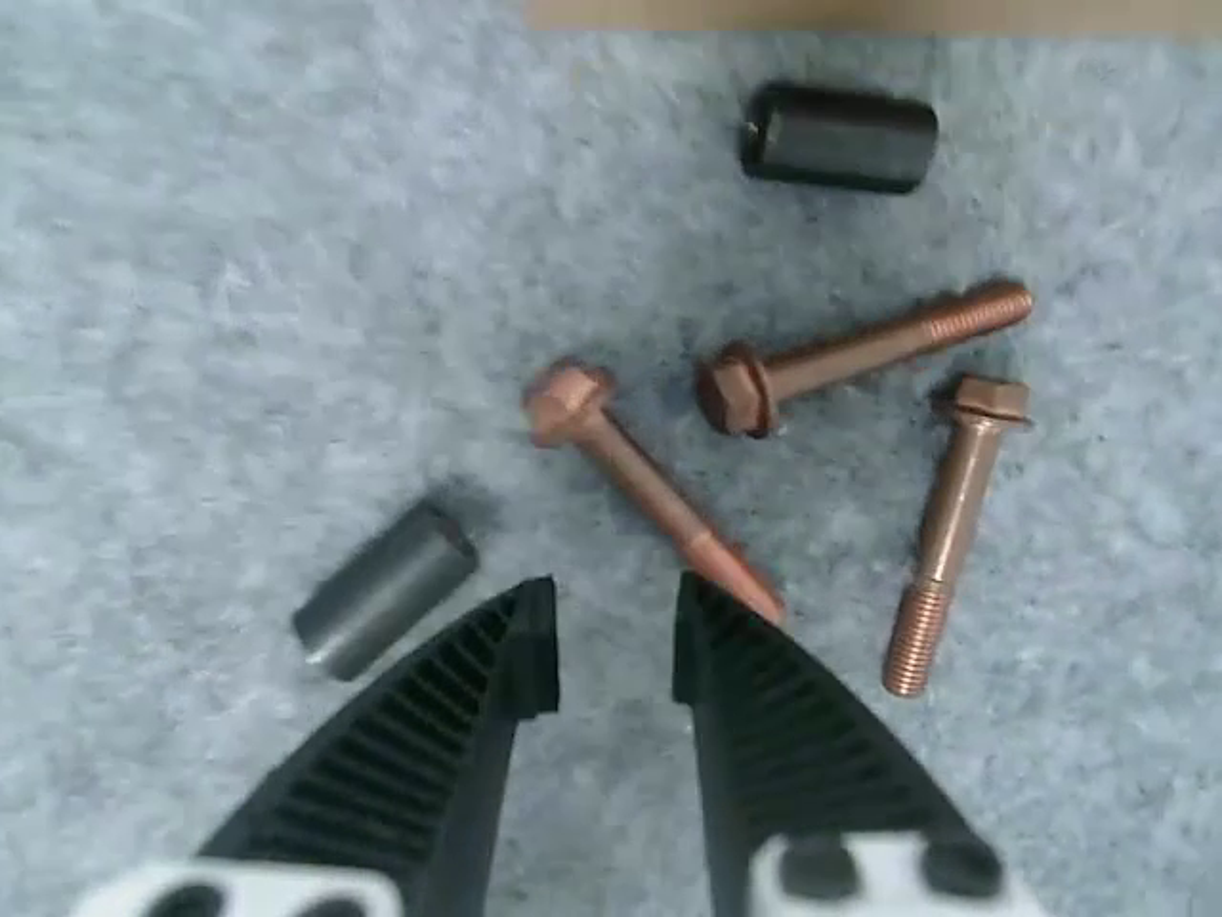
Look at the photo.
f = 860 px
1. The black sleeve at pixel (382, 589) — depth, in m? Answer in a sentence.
The distance from the camera to the black sleeve at pixel (382, 589) is 0.161m.
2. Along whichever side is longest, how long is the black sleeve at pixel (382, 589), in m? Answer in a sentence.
A ruler laid along the black sleeve at pixel (382, 589) would read about 0.037m.
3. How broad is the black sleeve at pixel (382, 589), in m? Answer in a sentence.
Width-wise, the black sleeve at pixel (382, 589) comes in at 0.018m.
